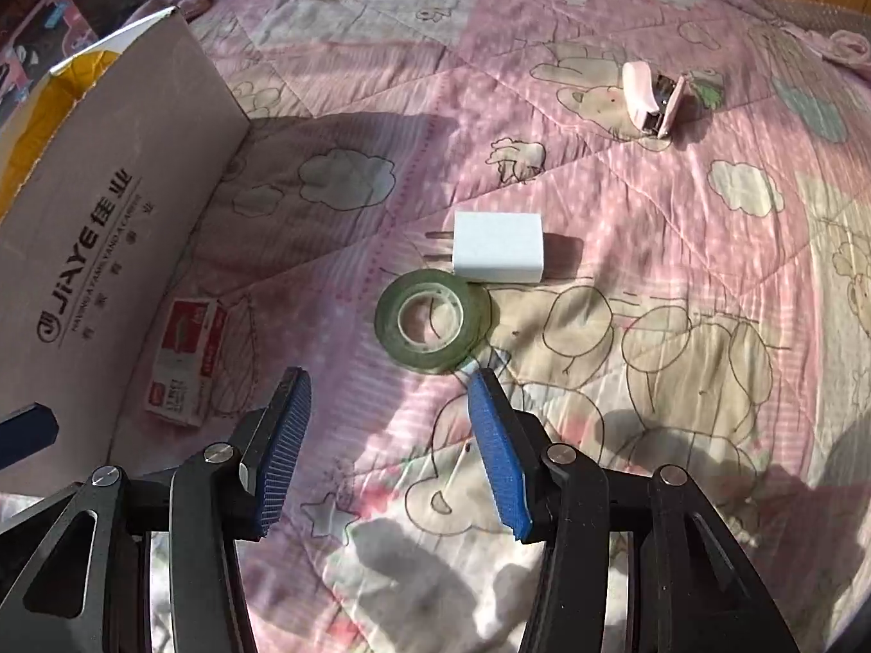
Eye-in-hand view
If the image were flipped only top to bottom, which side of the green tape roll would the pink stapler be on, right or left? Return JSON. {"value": "right"}
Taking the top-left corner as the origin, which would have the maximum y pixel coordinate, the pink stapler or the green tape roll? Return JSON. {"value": "the green tape roll"}
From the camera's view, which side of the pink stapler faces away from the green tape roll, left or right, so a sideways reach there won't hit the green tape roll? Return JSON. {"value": "right"}
